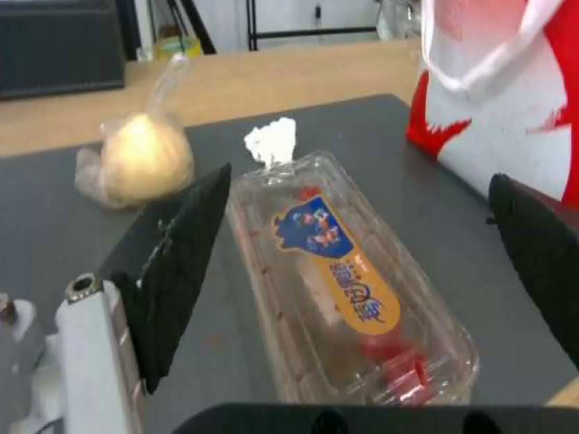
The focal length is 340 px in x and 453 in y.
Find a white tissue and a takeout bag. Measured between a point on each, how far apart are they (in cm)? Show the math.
White tissue: pixel (271, 143), depth ≈ 38.6 cm
Takeout bag: pixel (542, 87), depth ≈ 24.6 cm
Offset across the image ≈ 22.4 cm
Depth offset = 38.6 - 24.6 = 14.0 cm
Straight-line distance = √(offset across the image² + depth offset²) = √(22.4² + 14.0²) = 26.4 cm
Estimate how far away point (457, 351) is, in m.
0.232
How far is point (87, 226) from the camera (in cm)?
30.4
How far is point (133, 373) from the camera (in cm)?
7.3
